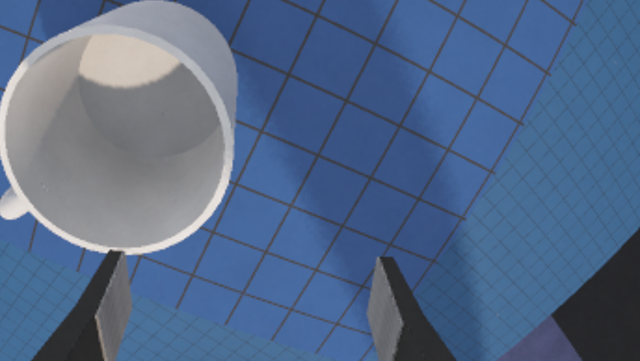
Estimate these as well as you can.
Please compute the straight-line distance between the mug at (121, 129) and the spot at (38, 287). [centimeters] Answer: I get 13.8 cm.
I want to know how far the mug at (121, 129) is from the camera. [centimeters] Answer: Somewhere near 25.9 cm.
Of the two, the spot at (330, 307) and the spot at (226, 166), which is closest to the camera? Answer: The spot at (226, 166), I think.
